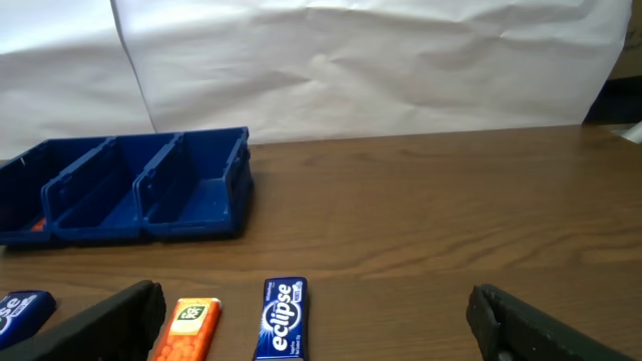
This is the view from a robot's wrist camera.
[request] Which horizontal direction in the camera image points from the blue pack at [282, 344] toward the orange pack at [184, 345]: right or left?
[reply] left
[request] Turning the picture a quarter turn counterclockwise, is the blue pack at [282, 344] then above or below the orange pack at [184, 345]?
[reply] above
